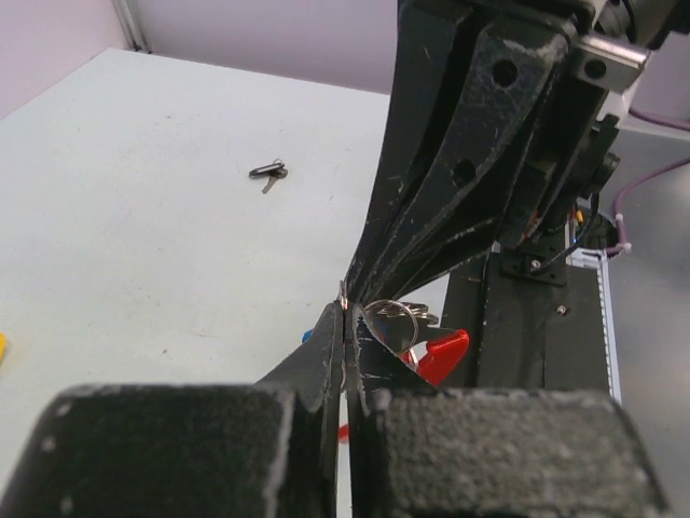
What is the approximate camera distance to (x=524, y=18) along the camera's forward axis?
4.67 inches

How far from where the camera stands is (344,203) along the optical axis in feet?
1.75

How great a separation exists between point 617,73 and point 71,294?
1.624 feet

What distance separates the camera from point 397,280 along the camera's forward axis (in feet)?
0.57

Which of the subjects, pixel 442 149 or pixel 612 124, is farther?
pixel 612 124

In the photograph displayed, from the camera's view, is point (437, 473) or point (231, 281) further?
point (231, 281)

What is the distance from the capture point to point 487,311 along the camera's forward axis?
1.416 feet

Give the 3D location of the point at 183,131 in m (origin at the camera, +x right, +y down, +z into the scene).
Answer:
(-0.246, -0.195, 0.625)

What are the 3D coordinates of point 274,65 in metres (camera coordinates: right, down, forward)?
(-0.142, -0.375, 0.799)

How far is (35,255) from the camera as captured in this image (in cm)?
47.0

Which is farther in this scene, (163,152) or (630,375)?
(163,152)

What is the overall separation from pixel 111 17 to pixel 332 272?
71.0cm

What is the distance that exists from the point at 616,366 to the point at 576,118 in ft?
1.11

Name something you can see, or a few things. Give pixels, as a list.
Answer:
- blue key [308, 335]

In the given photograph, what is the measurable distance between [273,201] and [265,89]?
279 millimetres

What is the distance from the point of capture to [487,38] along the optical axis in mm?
118

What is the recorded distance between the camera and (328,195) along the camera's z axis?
21.30 inches

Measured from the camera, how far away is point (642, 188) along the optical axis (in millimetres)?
559
